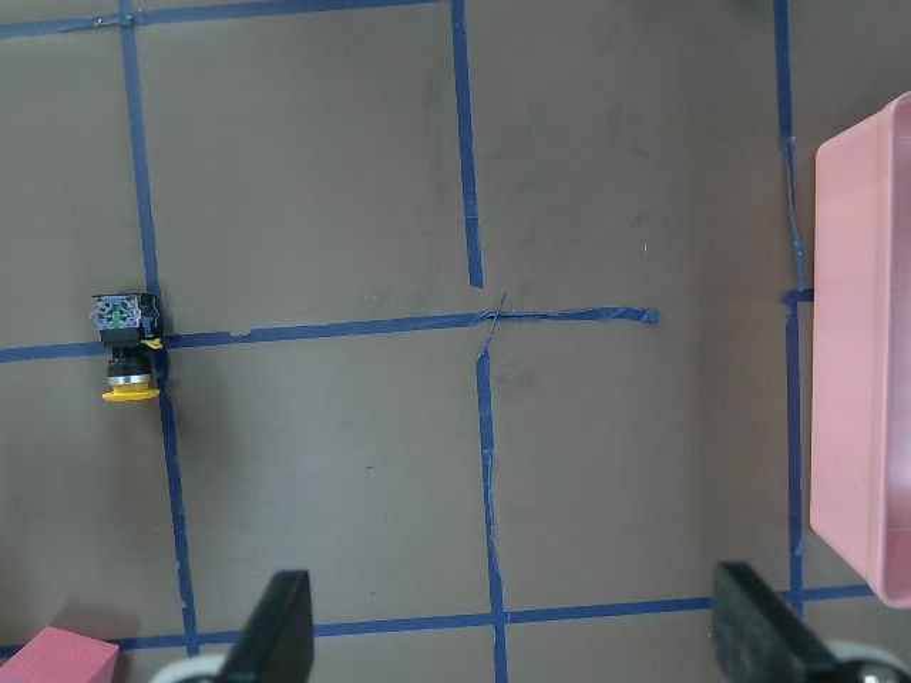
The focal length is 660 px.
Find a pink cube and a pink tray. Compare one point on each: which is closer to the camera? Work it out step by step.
Pink cube: at (59, 655), depth ≈ 49.4 cm
Pink tray: at (861, 312), depth ≈ 43.4 cm
Depths: 43.4 < 49.4
Closer to the camera: pink tray
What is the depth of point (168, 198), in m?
0.493
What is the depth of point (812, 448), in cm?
50.9
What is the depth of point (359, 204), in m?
0.494
